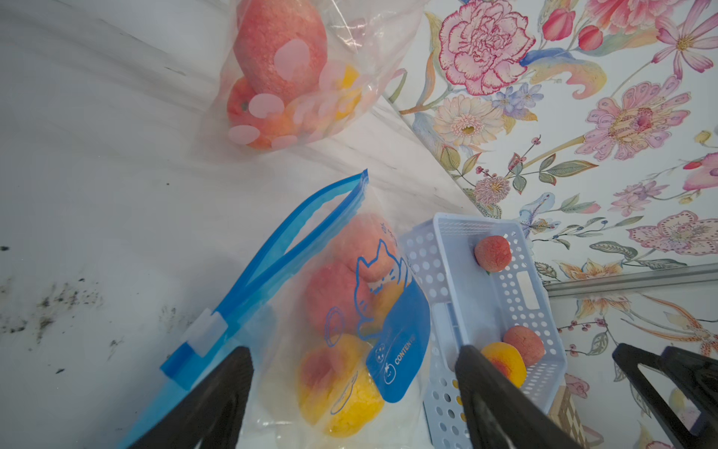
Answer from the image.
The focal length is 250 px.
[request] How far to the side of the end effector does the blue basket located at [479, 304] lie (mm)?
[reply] Right: 227 mm.
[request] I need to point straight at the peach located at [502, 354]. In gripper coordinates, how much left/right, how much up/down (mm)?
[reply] Right: 217 mm, down: 248 mm.
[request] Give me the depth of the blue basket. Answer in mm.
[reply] 459 mm.
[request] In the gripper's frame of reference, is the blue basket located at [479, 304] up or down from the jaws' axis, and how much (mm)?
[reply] Down: 250 mm.
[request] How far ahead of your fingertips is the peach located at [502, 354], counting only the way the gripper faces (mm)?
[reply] 185 mm.
